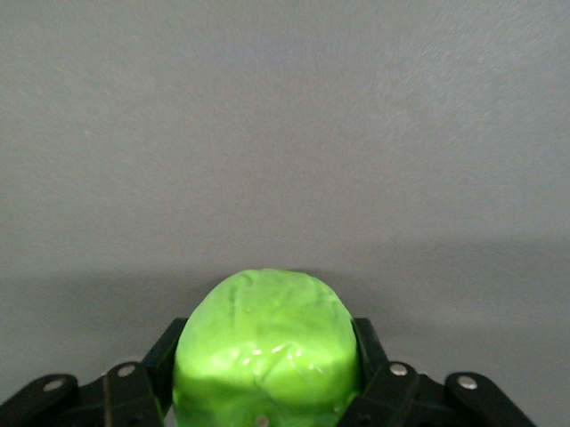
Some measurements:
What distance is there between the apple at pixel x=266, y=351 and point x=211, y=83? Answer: 13.0 cm.
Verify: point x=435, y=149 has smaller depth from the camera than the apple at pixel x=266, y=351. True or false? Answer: False.
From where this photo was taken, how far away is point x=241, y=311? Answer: 12.4 cm.
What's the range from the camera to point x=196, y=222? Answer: 17.9 cm.
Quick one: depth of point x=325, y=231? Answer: 18.0 cm.
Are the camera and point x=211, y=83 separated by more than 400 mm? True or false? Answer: False.
